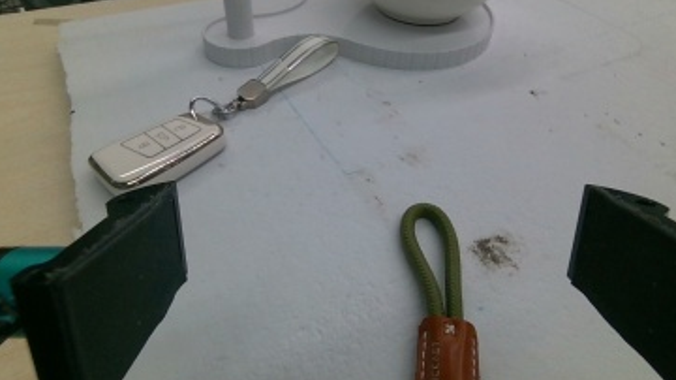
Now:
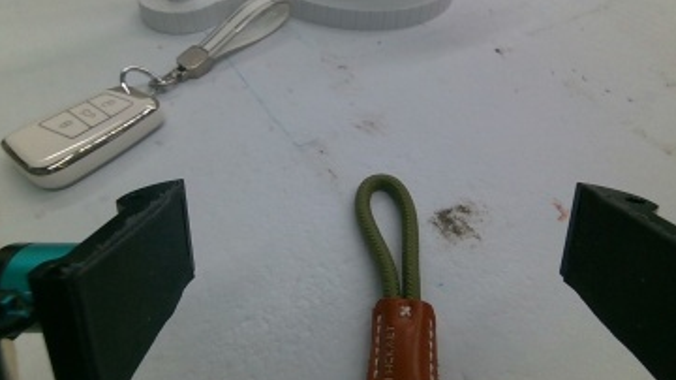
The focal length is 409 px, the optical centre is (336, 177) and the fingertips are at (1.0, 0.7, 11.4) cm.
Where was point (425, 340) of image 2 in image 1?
[468, 357]
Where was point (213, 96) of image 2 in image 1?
[269, 125]
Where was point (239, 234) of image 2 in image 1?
[294, 251]
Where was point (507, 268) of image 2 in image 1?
[544, 296]
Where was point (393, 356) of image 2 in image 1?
[439, 369]
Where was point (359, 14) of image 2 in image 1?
[402, 55]
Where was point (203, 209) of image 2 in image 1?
[261, 227]
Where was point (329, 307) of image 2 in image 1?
[377, 323]
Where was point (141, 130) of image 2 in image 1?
[207, 153]
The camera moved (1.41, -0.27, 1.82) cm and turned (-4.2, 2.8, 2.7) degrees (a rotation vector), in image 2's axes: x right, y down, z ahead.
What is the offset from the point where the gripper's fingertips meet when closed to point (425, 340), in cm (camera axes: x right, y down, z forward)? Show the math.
In image 1: (468, 357)
Lens distortion: small
Without the rotation = (468, 357) rotated by (4.2, -2.8, -2.7) degrees = (450, 314)
Parallax in y = 314 - 340 = -26 px
Pixels from centre = 314 - 177 = 137 px
Depth = (focal length * move down - pixels from centre * move ahead) / parallax = (409 * (-0.27) - 137 * 1.82) / (-26) = (-110.43 - 249.34) / (-26) = -359.77 / (-26) = 13.8 cm
Right of the camera = (x - centre x) * depth / focal length = (425 - 336) * 13.8 / 409 = 3.0 cm
Down from the camera = (y - centre y) * depth / focal length = (340 - 177) * 13.8 / 409 = 5.5 cm
From the fingertips = (right, down, depth) - fingertips = (3.0, 5.5, 13.8) - (1.0, 0.7, 11.4) = (2.0, 4.8, 2.4) cm
Is that point where the fingertips would close? no
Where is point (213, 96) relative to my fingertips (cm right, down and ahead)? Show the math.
In image 1: (269, 125)
Lens distortion: small
Without the rotation = (269, 125) rotated by (4.2, -2.8, -2.7) degrees = (244, 97)
Parallax in x = 244 - 213 = 31 px
Pixels from centre = 244 - 336 = -92 px
Depth = (focal length * move right - pixels from centre * move ahead) / parallax = (409 * 1.41 - (-92) * 1.82) / 31 = (576.69 - (-167.44)) / 31 = 744.13 / 31 = 24.0 cm
Right of the camera = (x - centre x) * depth / focal length = (213 - 336) * 24.0 / 409 = -7.2 cm
Down from the camera = (y - centre y) * depth / focal length = (96 - 177) * 24.0 / 409 = -4.8 cm
From the fingertips = (right, down, depth) - fingertips = (-7.2, -4.8, 24.0) - (1.0, 0.7, 11.4) = (-8.2, -5.5, 12.6) cm
Is that point where the fingertips would close? no
